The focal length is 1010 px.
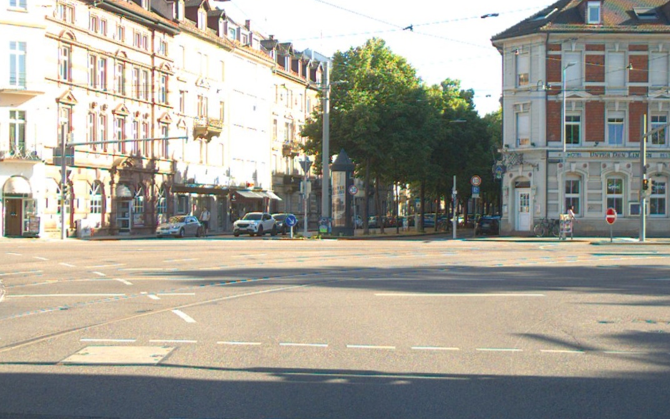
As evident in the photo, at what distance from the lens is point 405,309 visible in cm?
1438

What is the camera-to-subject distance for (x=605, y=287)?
60.3 ft

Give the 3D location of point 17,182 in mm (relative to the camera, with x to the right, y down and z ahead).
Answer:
(-18024, -1485, 57307)

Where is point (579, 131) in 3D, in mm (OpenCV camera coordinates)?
(14082, -4254, 58061)

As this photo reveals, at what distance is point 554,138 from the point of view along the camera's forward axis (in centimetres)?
5788

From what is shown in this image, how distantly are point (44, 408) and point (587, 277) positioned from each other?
15.3m

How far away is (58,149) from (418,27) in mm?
39134

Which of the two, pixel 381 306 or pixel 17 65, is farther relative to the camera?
pixel 17 65

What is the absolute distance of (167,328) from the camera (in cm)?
1169

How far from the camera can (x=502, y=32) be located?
197 feet

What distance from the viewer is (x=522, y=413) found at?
7590 mm

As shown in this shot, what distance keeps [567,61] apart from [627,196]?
8.15 meters

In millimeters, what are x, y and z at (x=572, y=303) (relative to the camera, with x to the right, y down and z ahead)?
(3680, 1382, 15607)

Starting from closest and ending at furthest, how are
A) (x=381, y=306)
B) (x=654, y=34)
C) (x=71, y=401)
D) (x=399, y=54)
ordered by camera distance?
(x=71, y=401) → (x=381, y=306) → (x=654, y=34) → (x=399, y=54)

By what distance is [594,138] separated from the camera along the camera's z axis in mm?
57907

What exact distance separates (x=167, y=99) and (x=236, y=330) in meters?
65.4

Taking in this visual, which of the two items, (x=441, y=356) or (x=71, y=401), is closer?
(x=71, y=401)

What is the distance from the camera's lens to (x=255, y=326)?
39.7 ft

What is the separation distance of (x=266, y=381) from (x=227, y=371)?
585 millimetres

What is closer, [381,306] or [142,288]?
[381,306]

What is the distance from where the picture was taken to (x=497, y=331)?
1230cm

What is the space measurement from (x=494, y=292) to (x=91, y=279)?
775 cm

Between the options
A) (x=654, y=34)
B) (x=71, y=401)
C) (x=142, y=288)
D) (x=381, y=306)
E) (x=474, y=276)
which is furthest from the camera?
(x=654, y=34)
